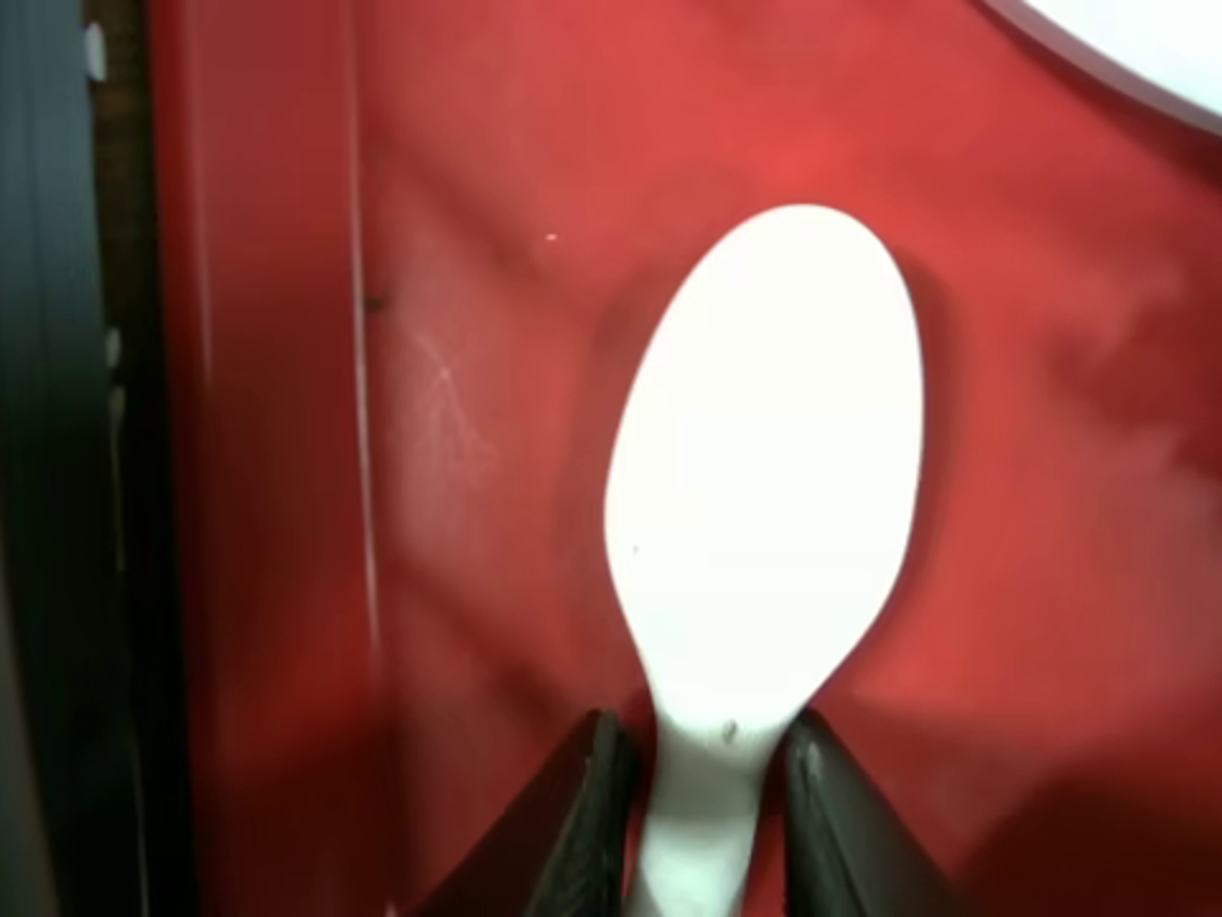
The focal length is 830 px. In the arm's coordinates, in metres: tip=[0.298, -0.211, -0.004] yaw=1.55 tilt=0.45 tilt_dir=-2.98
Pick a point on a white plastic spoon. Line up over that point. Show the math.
White plastic spoon: pixel (767, 459)
Spot straight below the gripper: (700, 753)
Error right in the picture ≈ 0.007 m
Error up in the picture ≈ 0.034 m
Picture right, in the arm's axes = (cos(yaw), sin(yaw)) = (cos(1.55), sin(1.55)) = (0.021, 1.000)
Picture up, in the arm's axes = (-sin(yaw), cos(yaw)) = (-1.000, 0.021)
Move = error right × picture right + error up × picture up = 0.007 × (0.021, 1.000) + 0.034 × (-1.000, 0.021) = (-0.034, 0.008) m
Target = tip + move = (0.298, -0.211) + (-0.034, 0.008) = (0.264, -0.203) m
Distance to move = √((-0.034)² + 0.008²) = 0.035 m
Lined up before moving (within 0.02 m)? 0.035 ≥ 0.02, so no
